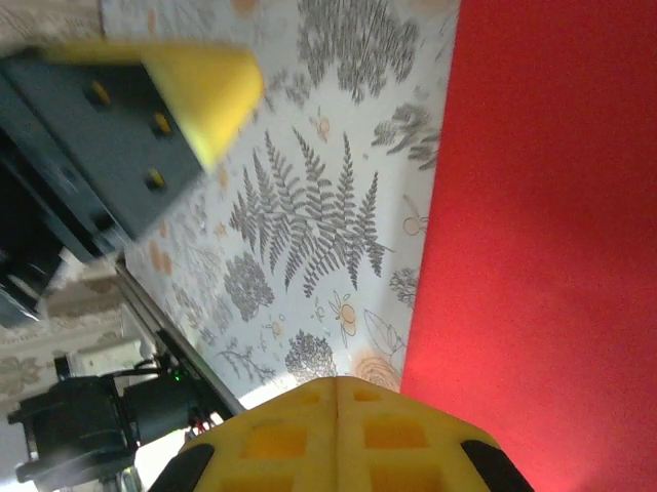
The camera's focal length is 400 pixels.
- The spot at pixel [524, 433] or the spot at pixel [136, 35], which one's closer?
- The spot at pixel [524, 433]
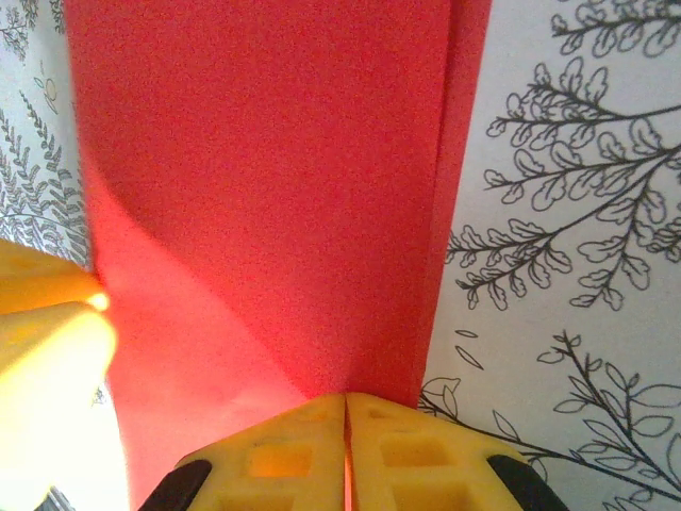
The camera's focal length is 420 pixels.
- The spot at pixel [315, 200] or the spot at pixel [597, 165], which one's closer?
- The spot at pixel [597, 165]
